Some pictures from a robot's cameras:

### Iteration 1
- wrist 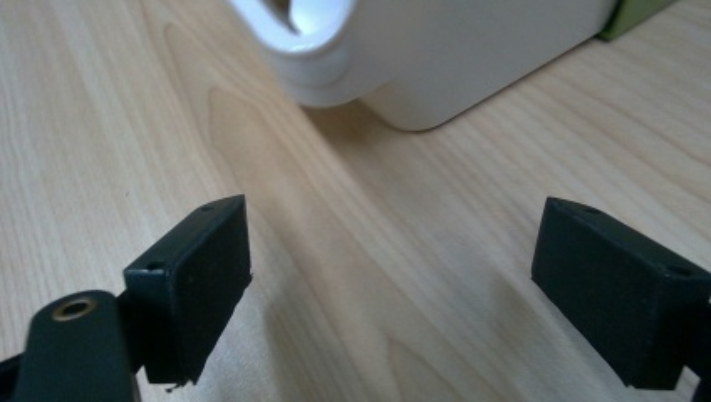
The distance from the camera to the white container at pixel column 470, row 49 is 113 mm.

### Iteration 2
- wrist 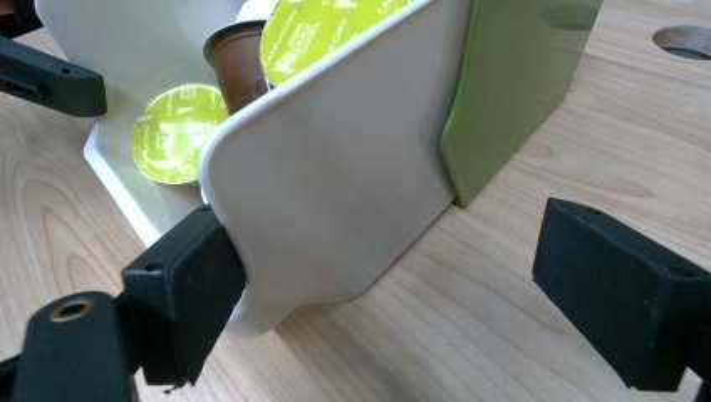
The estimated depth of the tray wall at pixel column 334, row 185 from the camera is 89 mm.
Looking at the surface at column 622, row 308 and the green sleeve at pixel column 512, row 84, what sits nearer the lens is the surface at column 622, row 308.
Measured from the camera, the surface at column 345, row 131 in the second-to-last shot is 144 mm away.

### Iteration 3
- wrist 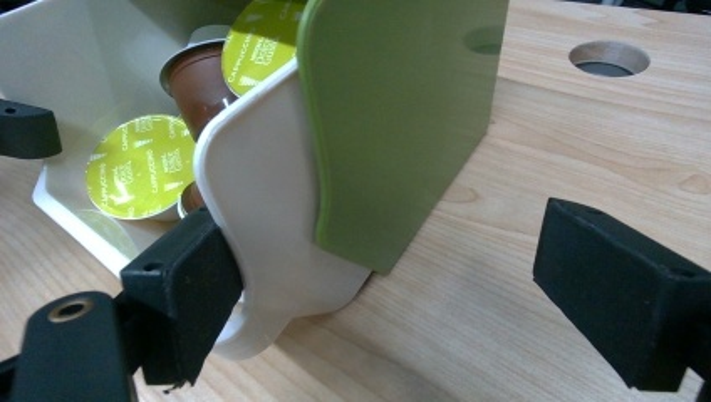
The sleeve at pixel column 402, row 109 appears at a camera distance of 120 mm.
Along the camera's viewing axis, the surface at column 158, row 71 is 171 mm out.

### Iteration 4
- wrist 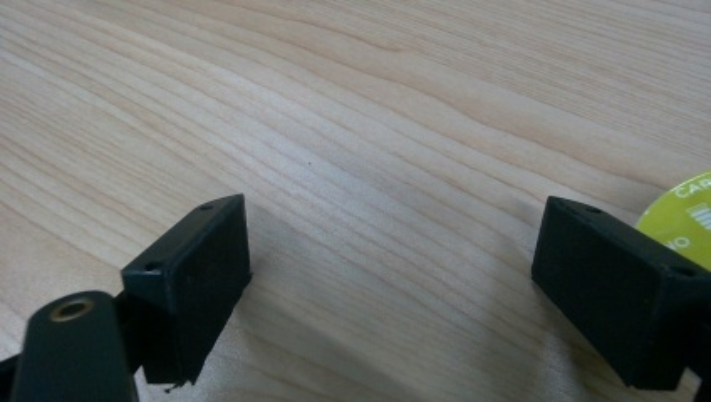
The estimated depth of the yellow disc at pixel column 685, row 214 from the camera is 87 mm.
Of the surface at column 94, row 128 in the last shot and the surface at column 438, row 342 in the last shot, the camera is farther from the surface at column 94, row 128 in the last shot.
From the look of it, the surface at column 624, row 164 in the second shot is 194 mm from the camera.
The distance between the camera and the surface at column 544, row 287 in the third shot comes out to 93 mm.
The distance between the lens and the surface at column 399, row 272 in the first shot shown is 114 mm.
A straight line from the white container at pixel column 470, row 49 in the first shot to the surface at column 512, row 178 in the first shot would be 47 mm long.
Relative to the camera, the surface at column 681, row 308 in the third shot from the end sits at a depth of 62 mm.
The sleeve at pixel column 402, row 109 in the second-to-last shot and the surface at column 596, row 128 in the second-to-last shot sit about 160 mm from each other.
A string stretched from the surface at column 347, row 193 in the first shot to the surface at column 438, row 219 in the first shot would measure 33 mm.
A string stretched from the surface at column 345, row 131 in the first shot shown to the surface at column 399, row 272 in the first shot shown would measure 61 mm.
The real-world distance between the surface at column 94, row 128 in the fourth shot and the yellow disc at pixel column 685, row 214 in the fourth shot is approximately 176 mm.
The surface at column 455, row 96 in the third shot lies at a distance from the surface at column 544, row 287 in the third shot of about 92 mm.
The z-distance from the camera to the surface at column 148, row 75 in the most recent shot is 136 mm.
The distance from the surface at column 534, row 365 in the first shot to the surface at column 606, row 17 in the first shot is 144 mm.
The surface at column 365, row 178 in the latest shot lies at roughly 115 mm from the camera.
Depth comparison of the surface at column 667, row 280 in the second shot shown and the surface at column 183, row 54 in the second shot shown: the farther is the surface at column 183, row 54 in the second shot shown.
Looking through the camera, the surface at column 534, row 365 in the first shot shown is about 98 mm away.
